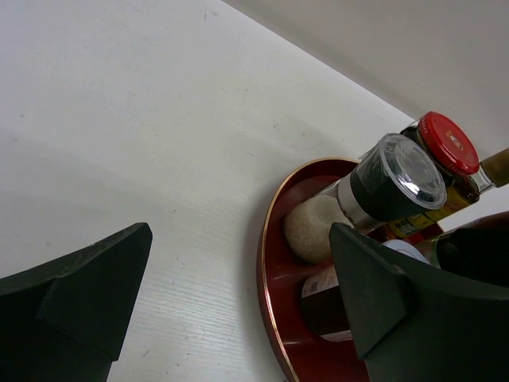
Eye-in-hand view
Which is nearer to the fingers' tips: the grinder near (398, 179) or the red-capped jar near (448, 143)?
A: the grinder
B: the red-capped jar

A

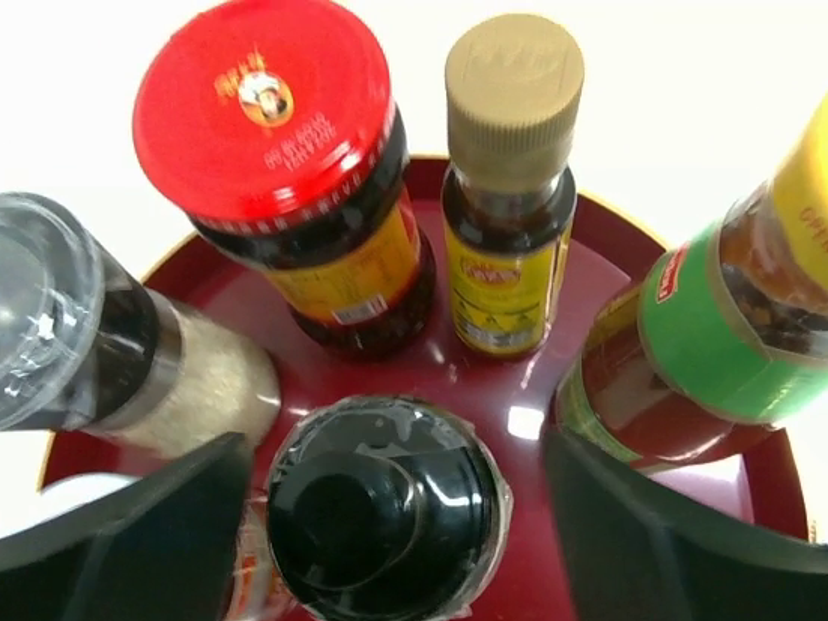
Which is nearer to the fingers' tips: the black-capped bottle near (383, 511) or the red-capped jar near (265, 93)?
A: the black-capped bottle
B: the red-capped jar

A

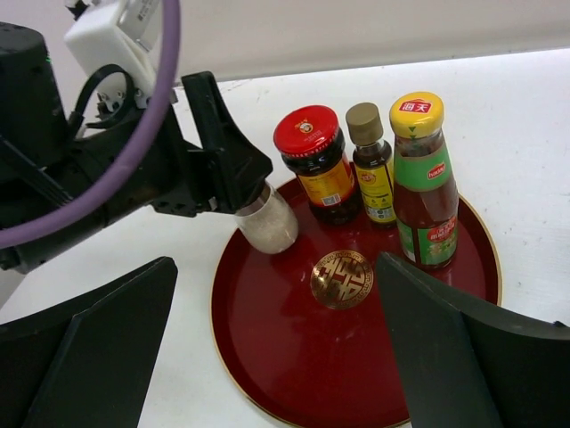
Which is nearer to the fingers' tips: the yellow-capped red sauce bottle near (419, 178) or the tan-capped dark sauce bottle near (370, 160)?
A: the yellow-capped red sauce bottle
B: the tan-capped dark sauce bottle

A

